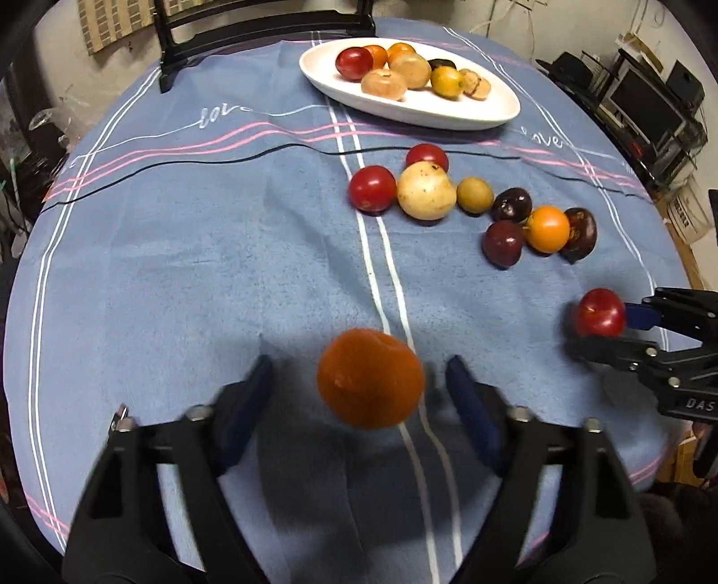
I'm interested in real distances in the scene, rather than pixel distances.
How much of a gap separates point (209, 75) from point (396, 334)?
1.356 feet

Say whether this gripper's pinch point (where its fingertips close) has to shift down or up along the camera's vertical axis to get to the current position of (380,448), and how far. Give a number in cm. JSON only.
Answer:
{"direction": "down", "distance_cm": 4.3}

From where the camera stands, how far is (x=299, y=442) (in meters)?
0.113

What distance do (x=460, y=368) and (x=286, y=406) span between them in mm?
81

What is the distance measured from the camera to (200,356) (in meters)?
0.126

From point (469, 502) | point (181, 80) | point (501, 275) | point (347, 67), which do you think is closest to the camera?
point (469, 502)

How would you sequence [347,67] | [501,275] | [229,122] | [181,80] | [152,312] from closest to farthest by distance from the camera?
[152,312] → [501,275] → [229,122] → [347,67] → [181,80]

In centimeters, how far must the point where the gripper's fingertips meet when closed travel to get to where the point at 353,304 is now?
2.9

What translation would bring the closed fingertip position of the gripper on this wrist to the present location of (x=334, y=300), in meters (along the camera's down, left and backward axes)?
(-0.026, 0.012, -0.015)

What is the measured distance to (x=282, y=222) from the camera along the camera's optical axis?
16.3 cm

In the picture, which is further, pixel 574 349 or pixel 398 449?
pixel 574 349

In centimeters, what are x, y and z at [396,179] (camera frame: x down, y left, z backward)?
(-7.7, -2.8, -19.1)

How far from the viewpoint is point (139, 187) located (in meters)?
0.167

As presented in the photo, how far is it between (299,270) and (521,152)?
0.254 metres

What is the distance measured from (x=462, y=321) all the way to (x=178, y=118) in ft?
1.100

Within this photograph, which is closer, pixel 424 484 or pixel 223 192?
pixel 424 484

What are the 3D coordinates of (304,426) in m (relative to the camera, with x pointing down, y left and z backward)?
(0.067, 0.026, -0.116)

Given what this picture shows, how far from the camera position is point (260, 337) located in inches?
5.28

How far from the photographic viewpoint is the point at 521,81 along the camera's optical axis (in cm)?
31.4

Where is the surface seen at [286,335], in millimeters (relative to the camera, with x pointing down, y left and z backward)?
(26, 37, -136)

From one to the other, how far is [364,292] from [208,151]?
7.08 inches

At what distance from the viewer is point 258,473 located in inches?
4.03

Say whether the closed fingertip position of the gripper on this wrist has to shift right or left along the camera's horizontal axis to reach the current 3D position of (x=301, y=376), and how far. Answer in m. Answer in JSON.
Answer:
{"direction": "left", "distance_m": 0.028}

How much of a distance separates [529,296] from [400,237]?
0.097 m

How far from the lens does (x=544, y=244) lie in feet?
0.534

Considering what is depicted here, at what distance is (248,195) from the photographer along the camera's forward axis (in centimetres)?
17.1

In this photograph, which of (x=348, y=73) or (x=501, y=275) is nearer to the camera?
(x=501, y=275)
